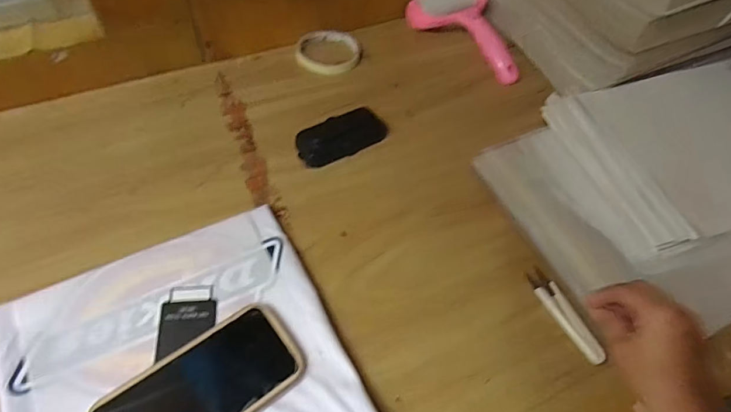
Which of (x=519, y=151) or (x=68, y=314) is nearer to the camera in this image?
(x=68, y=314)

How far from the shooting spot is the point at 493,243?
0.479 m

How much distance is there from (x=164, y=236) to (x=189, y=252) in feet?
0.186

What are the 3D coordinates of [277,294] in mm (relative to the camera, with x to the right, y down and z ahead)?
(-83, 83, 418)

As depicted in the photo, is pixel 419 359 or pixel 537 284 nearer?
pixel 419 359

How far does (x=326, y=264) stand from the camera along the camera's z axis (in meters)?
0.448

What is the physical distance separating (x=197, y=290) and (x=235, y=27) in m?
0.365

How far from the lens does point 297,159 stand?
1.727 ft

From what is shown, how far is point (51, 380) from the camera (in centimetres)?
36.0

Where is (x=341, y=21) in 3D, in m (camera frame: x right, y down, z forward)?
(-0.036, -0.275, 0.673)

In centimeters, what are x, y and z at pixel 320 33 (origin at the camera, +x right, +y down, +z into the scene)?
(-6.5, -24.9, 64.9)

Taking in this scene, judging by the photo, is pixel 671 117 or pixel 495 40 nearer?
pixel 671 117

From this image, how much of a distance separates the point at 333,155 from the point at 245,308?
205mm

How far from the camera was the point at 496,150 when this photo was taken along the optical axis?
54.4cm

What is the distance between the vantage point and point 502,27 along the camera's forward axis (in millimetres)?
693

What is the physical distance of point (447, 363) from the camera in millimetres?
406

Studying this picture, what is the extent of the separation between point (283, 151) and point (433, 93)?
0.223m

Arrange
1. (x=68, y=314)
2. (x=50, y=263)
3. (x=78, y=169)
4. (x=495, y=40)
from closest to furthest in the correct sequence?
(x=68, y=314), (x=50, y=263), (x=78, y=169), (x=495, y=40)

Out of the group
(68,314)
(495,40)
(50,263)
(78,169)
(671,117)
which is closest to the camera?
(68,314)

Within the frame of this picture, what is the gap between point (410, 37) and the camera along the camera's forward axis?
0.678 m

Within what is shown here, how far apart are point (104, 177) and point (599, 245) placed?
54.4 cm

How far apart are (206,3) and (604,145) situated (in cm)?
50.8

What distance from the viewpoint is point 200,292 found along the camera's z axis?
0.415m
